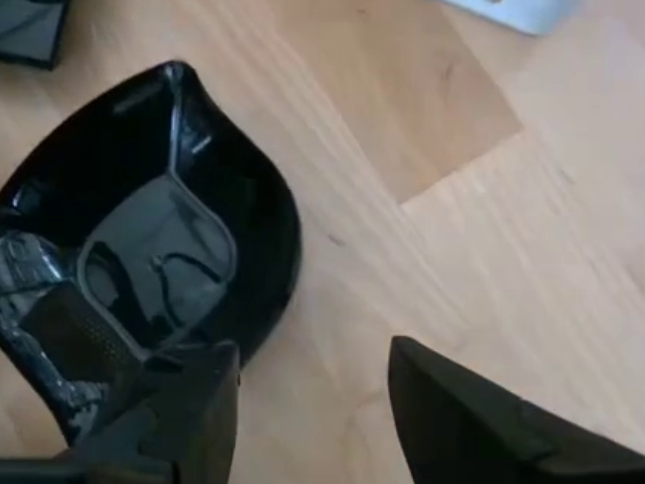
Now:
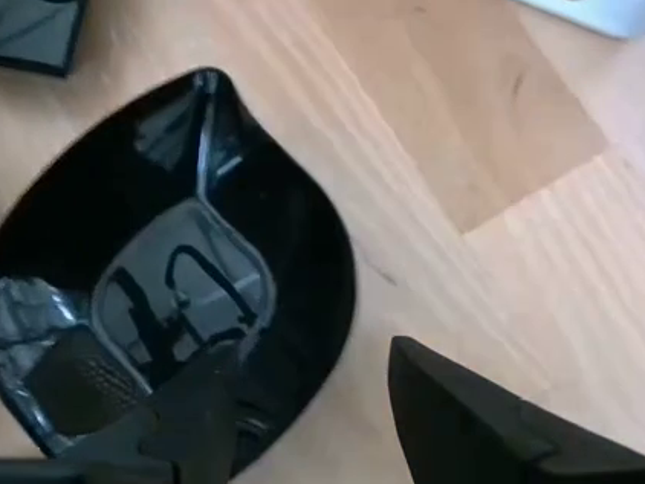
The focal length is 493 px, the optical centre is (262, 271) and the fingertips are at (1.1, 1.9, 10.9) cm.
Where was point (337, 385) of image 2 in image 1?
[285, 331]
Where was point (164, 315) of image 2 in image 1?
[140, 277]
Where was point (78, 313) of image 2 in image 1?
[65, 272]
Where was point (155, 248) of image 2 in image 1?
[134, 215]
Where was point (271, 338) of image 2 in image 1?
[232, 293]
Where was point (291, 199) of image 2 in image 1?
[248, 176]
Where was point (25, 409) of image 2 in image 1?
[18, 348]
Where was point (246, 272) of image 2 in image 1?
[213, 239]
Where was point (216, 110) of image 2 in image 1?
[183, 98]
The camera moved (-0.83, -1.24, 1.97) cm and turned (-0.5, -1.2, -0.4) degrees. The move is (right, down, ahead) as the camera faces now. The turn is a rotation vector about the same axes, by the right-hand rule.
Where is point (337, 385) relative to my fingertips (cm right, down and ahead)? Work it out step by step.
Same point in image 1: (285, 331)
Lens distortion: small
Without the rotation = (285, 331) rotated by (0.5, 1.2, 0.4) degrees = (295, 327)
Shift in y = 327 - 385 = -58 px
Pixels from centre = 327 - 271 = 56 px
Depth = (focal length · move down - pixels from centre · move ahead) / shift = (493 · (-1.24) - 56 · 1.97) / (-58) = (-611.32 - 110.32) / (-58) = -721.64 / (-58) = 12.4 cm
Right of the camera = (x - centre x) · depth / focal length = (337 - 262) · 12.4 / 493 = 1.9 cm
Down from the camera = (y - centre y) · depth / focal length = (385 - 271) · 12.4 / 493 = 2.9 cm
Offset = (right, down, depth) - fingertips = (1.9, 2.9, 12.4) - (1.1, 1.9, 10.9) = (0.8, 1.0, 1.5) cm
Would the fingertips close on that exact spot? maybe
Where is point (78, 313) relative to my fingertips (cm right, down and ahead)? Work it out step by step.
Same point in image 1: (65, 272)
Lens distortion: small
Without the rotation = (65, 272) rotated by (0.5, 1.2, 0.4) degrees = (77, 266)
Shift in y = 266 - 313 = -47 px
Pixels from centre = 266 - 271 = -5 px
Depth = (focal length · move down - pixels from centre · move ahead) / shift = (493 · (-1.24) - (-5) · 1.97) / (-47) = (-611.32 - (-9.85)) / (-47) = -601.47 / (-47) = 12.8 cm
Right of the camera = (x - centre x) · depth / focal length = (78 - 262) · 12.8 / 493 = -4.8 cm
Down from the camera = (y - centre y) · depth / focal length = (313 - 271) · 12.8 / 493 = 1.1 cm
Offset = (right, down, depth) - fingertips = (-4.8, 1.1, 12.8) - (1.1, 1.9, 10.9) = (-5.9, -0.8, 1.9) cm
Would the fingertips close on that exact spot? no
